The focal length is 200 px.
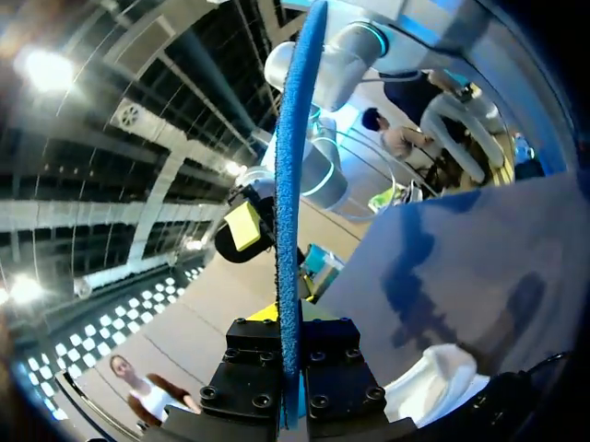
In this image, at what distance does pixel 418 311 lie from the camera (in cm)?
32.4

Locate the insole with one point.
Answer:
(290, 184)

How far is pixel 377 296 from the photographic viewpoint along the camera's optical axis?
52.5 cm

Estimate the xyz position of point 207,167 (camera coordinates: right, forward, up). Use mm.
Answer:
(-2917, 5997, 1987)

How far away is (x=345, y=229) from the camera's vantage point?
2299mm

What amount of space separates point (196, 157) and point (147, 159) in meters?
1.788

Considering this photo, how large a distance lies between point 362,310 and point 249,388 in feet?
1.946

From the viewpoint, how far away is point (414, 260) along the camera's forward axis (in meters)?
0.455

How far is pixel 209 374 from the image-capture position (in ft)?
5.015

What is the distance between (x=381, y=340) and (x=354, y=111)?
1.749 m

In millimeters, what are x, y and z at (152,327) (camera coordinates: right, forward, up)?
(-1611, 1567, -1168)

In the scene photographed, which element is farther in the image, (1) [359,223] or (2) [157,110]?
(2) [157,110]

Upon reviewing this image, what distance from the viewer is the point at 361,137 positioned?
5.715 ft

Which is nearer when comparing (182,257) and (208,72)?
(208,72)

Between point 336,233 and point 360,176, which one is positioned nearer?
point 360,176

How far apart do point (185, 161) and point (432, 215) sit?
19.844ft

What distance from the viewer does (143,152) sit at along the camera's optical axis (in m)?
3.499

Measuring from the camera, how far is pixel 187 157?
4.955 metres
